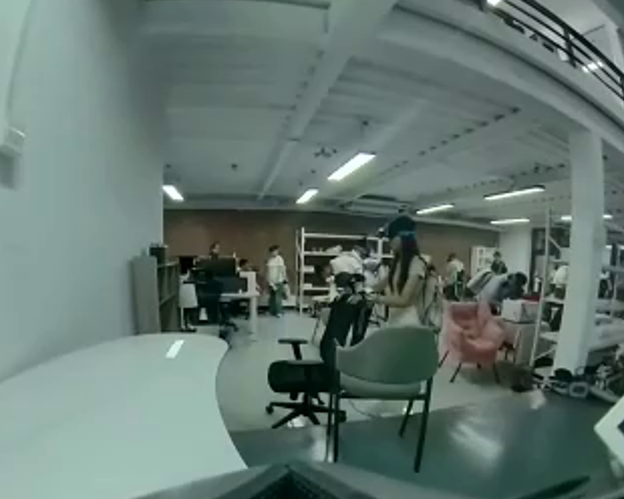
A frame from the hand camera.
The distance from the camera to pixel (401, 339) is 1.18 meters.
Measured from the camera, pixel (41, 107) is 0.69 meters away.
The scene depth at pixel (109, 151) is 1.26 meters.
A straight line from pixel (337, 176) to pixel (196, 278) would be 2.36 meters long.
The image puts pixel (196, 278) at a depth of 3.73 meters.
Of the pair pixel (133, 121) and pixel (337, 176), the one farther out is pixel (337, 176).
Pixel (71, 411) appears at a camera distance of 0.39 meters.
